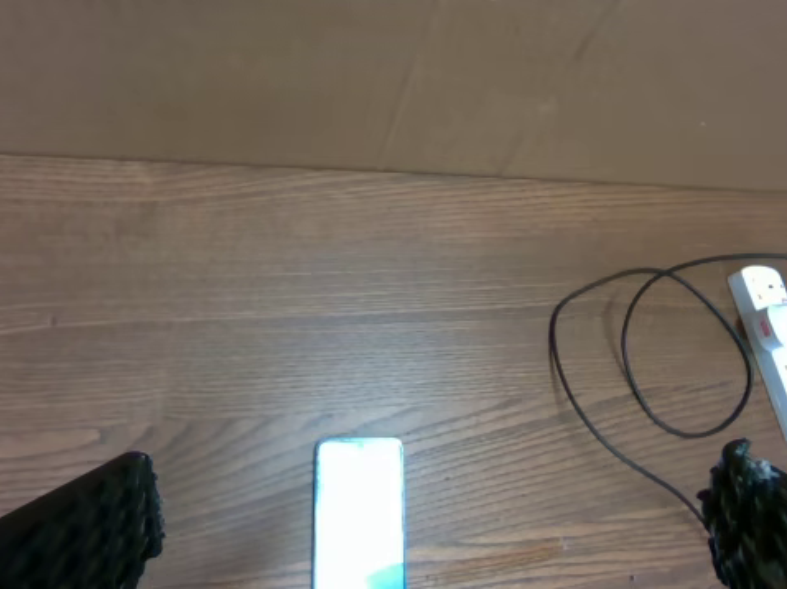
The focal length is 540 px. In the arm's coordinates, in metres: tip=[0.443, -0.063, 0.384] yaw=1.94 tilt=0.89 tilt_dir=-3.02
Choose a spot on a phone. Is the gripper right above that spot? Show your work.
Phone: at (359, 473)
Spot straight below the gripper: (282, 509)
Gap right in the image ≈ 0.061 m
Gap up in the image ≈ 0.030 m
Image right, in the arm's axes = (cos(yaw), sin(yaw)) = (cos(1.94), sin(1.94)) = (-0.361, 0.933)
Image up, in the arm's axes = (-sin(yaw), cos(yaw)) = (-0.933, -0.361)
Move = gap right * image right + gap up * image up = 0.061 * (-0.361, 0.933) + 0.030 * (-0.933, -0.361) = (-0.050, 0.046) m
New position = tip + move = (0.443, -0.063) + (-0.050, 0.046) = (0.393, -0.017) m
Length of the move = sqrt((-0.050)^2 + 0.046^2) = 0.068 m
Lined up (within 0.02 m)? 0.068 >= 0.02, so no
